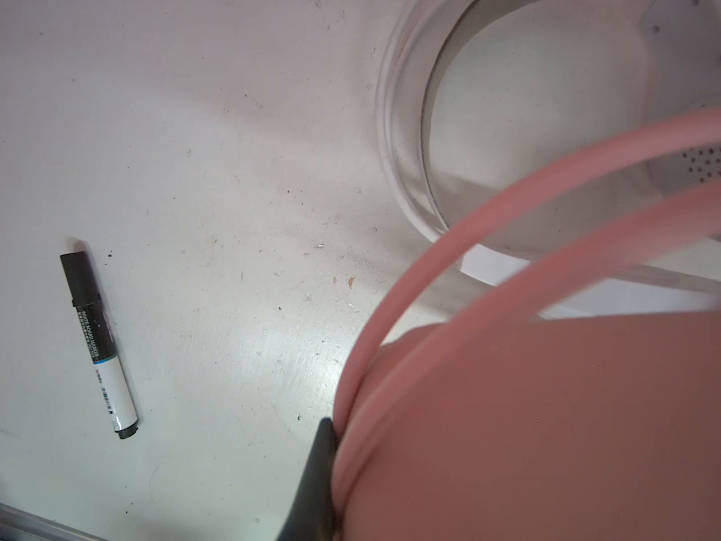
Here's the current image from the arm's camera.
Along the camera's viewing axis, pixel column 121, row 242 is 8.8 in out.
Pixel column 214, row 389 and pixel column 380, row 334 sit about 8.9 in from each other.
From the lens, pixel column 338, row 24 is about 7.9 in away.
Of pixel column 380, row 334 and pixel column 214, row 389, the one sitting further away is pixel column 214, row 389.
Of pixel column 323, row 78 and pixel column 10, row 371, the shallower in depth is pixel column 323, row 78.
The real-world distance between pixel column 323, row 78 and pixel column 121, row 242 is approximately 7.5 in.
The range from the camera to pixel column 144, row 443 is 10.0 in.
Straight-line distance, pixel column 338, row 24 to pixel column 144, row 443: 13.7 in.
